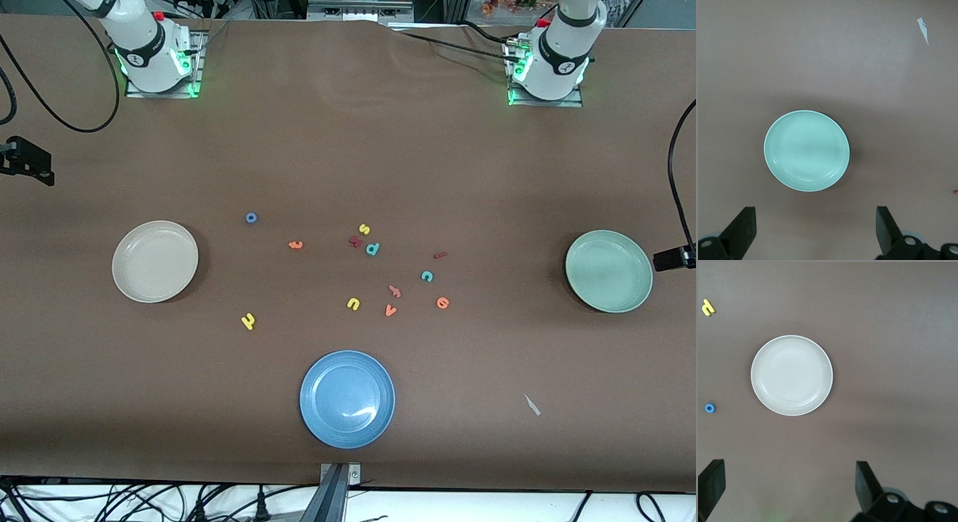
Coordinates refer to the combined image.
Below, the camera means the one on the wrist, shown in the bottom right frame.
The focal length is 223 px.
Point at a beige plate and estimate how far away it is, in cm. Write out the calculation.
Position in the image: (792, 376)
Edges: (750, 375), (833, 375)
Span in pixels = 833 - 750 = 83 px
Real span ≈ 20.0 cm
Distance from the camera = focal length × real span / span in pixels = 223 × 20.0 / 83 = 53.7 cm
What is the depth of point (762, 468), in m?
0.623
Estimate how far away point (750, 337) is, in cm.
54.5
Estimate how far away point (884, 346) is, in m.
0.541
